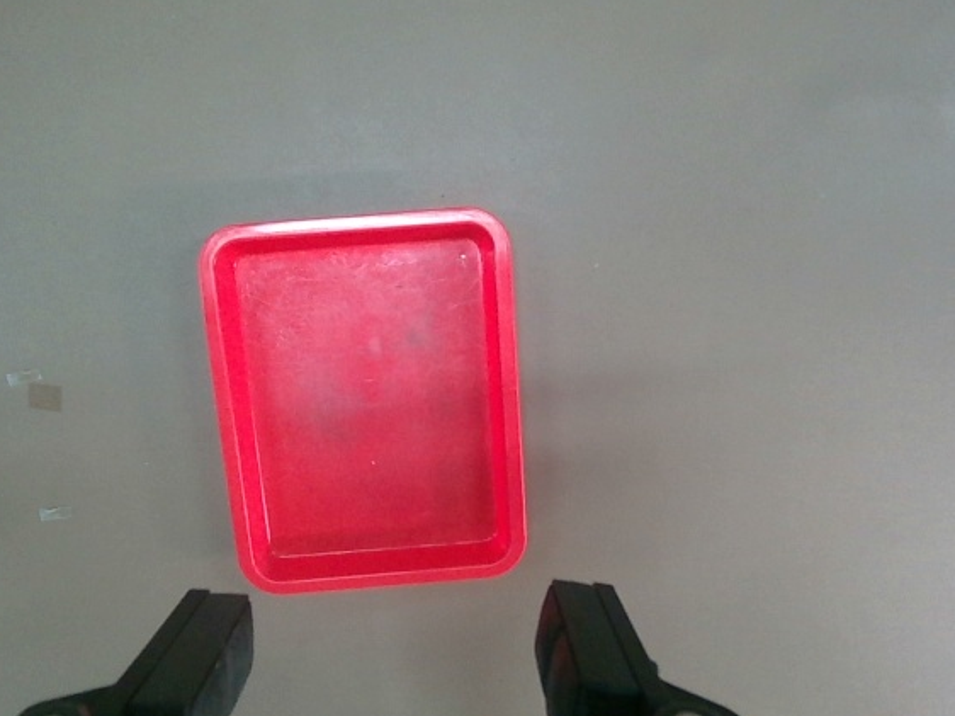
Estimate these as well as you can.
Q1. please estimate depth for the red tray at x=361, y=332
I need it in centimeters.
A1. 59.2 cm

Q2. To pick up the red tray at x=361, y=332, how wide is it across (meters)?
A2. 0.262 m

